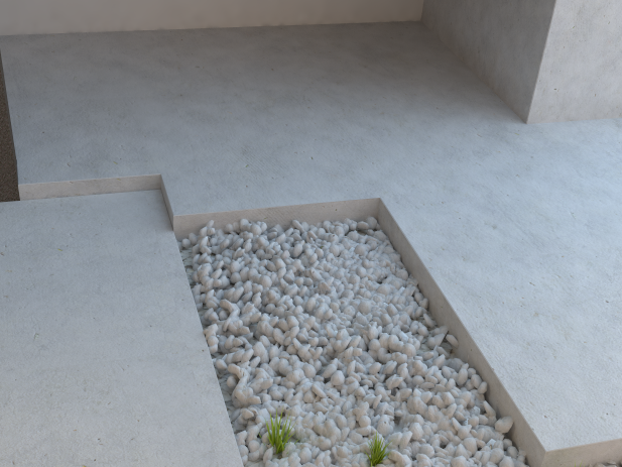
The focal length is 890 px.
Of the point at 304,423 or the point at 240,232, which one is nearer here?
the point at 304,423

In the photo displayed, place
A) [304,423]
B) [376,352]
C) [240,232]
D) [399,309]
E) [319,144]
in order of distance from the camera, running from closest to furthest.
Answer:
[304,423] < [376,352] < [399,309] < [240,232] < [319,144]

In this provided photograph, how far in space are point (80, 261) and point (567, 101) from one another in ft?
6.68

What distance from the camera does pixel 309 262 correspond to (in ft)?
9.21

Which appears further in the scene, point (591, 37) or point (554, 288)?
point (591, 37)

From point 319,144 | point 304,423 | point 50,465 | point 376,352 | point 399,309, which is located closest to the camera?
point 50,465

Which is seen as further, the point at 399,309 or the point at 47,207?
the point at 47,207

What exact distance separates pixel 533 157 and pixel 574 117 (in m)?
0.41

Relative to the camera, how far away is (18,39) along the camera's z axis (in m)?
3.96

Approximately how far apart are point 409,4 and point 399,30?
17 centimetres

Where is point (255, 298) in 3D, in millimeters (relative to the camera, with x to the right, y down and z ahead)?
(-163, 190, 2601)

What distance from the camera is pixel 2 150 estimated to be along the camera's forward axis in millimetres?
2873

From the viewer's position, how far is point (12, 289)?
2574mm

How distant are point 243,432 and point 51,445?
459 mm

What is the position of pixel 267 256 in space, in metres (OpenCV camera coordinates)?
(-0.14, 0.07, 2.81)

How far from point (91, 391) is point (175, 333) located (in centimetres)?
31

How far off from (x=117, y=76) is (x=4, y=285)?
1390 mm

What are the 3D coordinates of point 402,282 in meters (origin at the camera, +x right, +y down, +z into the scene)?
(0.29, 0.16, 2.79)

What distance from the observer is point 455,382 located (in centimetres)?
241

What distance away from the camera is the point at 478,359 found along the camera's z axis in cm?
242

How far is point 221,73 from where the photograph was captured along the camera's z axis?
3.82 metres

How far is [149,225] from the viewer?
2912 millimetres

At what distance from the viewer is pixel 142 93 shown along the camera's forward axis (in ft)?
11.8
